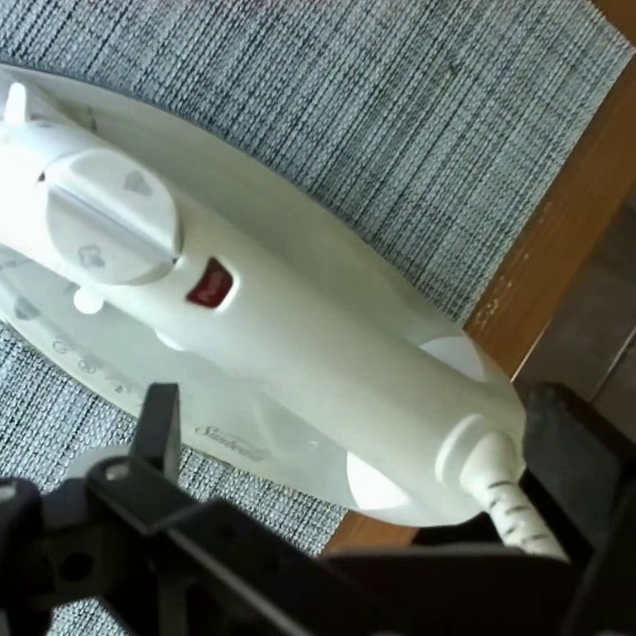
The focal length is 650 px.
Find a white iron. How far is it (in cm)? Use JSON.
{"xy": [161, 263], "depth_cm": 14.8}
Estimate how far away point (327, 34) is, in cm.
27.3
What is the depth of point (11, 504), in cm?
10.4
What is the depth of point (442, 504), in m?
0.184
